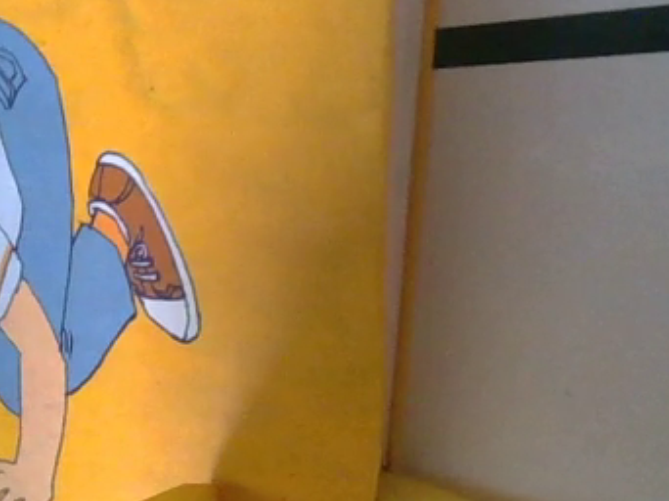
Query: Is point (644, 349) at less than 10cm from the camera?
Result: Yes.
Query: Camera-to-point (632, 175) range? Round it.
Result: ~7cm.
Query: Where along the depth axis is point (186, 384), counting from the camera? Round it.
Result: ~9cm.
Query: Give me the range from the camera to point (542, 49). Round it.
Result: ~7cm.
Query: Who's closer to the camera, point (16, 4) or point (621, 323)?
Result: Point (621, 323).
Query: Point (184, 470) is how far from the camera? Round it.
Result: ~9cm.
